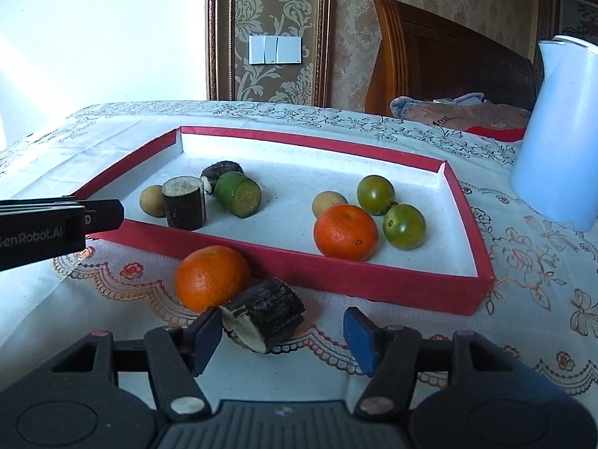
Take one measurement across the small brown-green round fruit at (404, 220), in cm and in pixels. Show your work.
Actual size ≈ 3.4 cm
Endpoints: (404, 204), (404, 249)
Size in the image = 249 - 204 = 45 px
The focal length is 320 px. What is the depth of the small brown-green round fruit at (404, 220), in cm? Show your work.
Distance = focal length · actual size / size in the image = 320 · 3.4 / 45 = 24.2 cm
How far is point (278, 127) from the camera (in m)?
0.467
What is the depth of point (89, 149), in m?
0.415
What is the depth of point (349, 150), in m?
0.335
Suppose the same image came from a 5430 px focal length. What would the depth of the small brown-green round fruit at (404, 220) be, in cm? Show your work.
Distance = focal length · actual size / size in the image = 5430 · 3.4 / 45 = 410.3 cm
